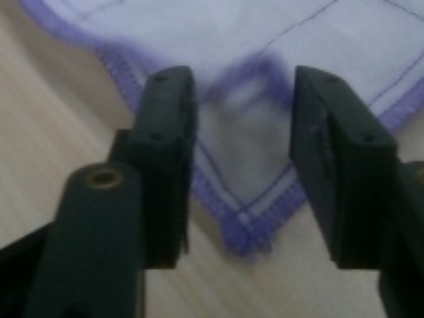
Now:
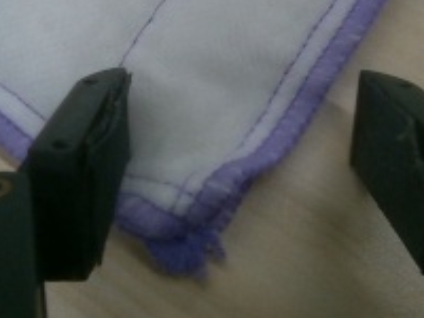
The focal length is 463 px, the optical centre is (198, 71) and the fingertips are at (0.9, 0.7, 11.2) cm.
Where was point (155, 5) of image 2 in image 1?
[266, 42]
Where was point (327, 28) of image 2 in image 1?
[390, 97]
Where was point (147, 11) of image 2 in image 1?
[260, 45]
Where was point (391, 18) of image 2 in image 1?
out of view
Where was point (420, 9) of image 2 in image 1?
out of view
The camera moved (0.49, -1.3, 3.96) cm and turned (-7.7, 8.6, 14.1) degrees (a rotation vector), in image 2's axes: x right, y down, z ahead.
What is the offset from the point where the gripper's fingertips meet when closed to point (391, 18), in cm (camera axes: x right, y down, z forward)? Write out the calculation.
In image 1: out of view, so can't triangulate
Estimated depth: about 12.3 cm
Right of the camera = (x - centre x) * depth / focal length = (391 - 198) * 12.3 / 463 = 5.1 cm
Down from the camera = (y - centre y) * depth / focal length = (18 - 71) * 12.3 / 463 = -1.4 cm
Offset = (right, down, depth) - fingertips = (5.1, -1.4, 12.3) - (0.9, 0.7, 11.2) = (4.2, -2.1, 1.1) cm
Between the fingers? no
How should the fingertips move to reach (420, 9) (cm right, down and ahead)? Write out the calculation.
In image 1: out of view, so can't triangulate
Estimated depth: about 12.3 cm
Right of the camera = (x - centre x) * depth / focal length = (420 - 198) * 12.3 / 463 = 5.9 cm
Down from the camera = (y - centre y) * depth / focal length = (9 - 71) * 12.3 / 463 = -1.6 cm
Offset = (right, down, depth) - fingertips = (5.9, -1.6, 12.3) - (0.9, 0.7, 11.2) = (5.0, -2.3, 1.1) cm
Between the fingers? no
